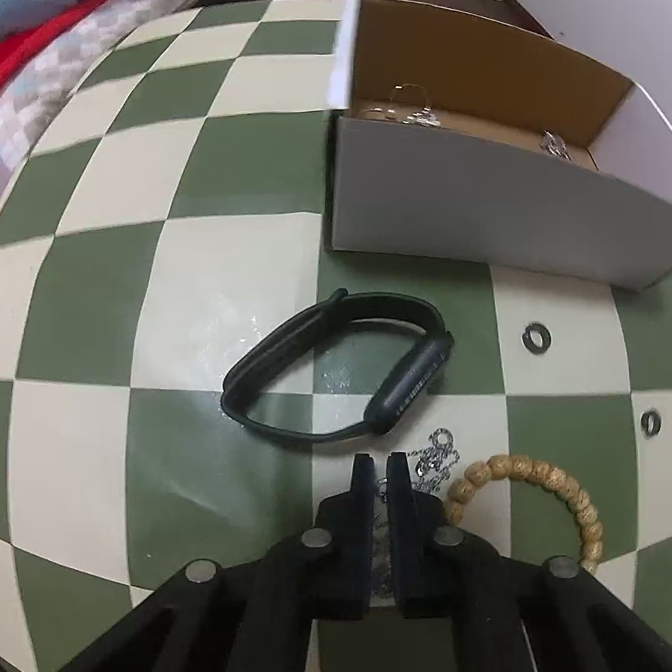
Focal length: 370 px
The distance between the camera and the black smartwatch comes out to 128mm.
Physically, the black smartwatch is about 71mm in length.
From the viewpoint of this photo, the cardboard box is 113mm away.
